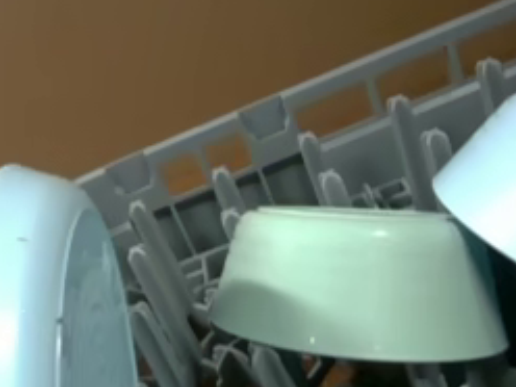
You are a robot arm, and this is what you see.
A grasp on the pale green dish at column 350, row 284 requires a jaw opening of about 52 mm.
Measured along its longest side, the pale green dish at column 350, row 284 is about 102 mm.
